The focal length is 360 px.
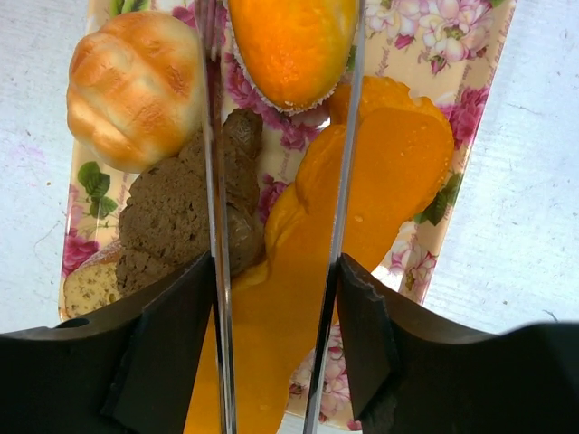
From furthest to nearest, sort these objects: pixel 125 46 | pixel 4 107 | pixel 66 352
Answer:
pixel 4 107, pixel 125 46, pixel 66 352

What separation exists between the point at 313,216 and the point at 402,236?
0.063 m

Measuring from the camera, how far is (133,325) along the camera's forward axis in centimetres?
7.6

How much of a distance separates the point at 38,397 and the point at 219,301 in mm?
99

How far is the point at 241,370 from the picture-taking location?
17.6 cm

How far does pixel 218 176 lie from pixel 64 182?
0.136 metres

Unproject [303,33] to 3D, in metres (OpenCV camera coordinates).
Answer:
(0.005, -0.075, 0.140)

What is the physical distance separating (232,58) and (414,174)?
118 mm

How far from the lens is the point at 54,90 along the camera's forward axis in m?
0.221

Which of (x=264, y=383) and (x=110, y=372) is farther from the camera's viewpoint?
(x=264, y=383)

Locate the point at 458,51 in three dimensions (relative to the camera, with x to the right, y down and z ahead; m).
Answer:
(0.086, -0.087, 0.179)

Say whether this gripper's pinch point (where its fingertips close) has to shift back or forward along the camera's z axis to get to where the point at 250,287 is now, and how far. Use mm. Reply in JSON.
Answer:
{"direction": "forward", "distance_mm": 20}

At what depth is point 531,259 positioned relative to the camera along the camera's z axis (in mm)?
192

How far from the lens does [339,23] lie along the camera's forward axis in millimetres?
144

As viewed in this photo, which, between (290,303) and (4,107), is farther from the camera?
(4,107)

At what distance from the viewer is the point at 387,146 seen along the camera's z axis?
0.161 meters

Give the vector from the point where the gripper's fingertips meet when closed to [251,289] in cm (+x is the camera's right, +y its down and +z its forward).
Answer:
(-1.2, 1.6, 2.0)

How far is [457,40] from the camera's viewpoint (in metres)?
0.178

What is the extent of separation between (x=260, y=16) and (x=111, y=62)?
7.2 centimetres

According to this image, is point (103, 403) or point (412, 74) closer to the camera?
point (103, 403)

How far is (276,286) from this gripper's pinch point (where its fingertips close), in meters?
0.025

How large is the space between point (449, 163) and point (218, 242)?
11.9cm

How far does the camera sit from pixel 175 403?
99 mm

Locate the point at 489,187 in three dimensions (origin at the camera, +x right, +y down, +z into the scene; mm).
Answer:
(108, -19, 189)

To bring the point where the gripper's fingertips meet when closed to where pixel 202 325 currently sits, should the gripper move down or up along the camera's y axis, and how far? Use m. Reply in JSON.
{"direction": "down", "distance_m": 0.021}

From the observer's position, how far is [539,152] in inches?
7.20

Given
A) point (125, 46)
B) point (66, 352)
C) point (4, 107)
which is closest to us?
point (66, 352)
